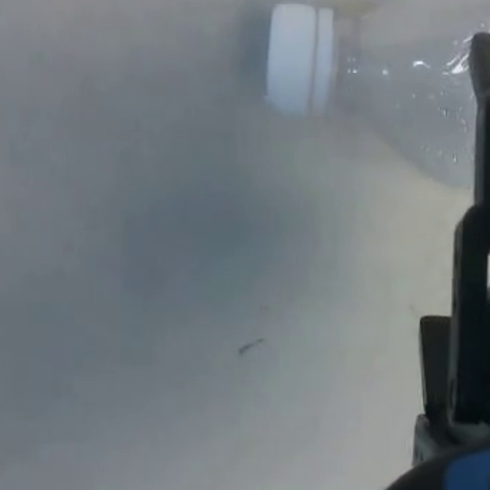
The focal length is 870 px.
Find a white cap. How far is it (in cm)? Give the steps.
Pixel: (300, 62)
Edge pixels: (301, 5), (301, 115)
Size in pixels = 115 − 5 = 110 px
Physical size ≈ 3.1 cm
Depth = focal length × physical size ÷ size in pixels = 870 × 3.1 ÷ 110 = 24.5 cm
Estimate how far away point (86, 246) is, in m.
0.36
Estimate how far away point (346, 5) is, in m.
0.29
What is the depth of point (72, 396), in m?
0.42
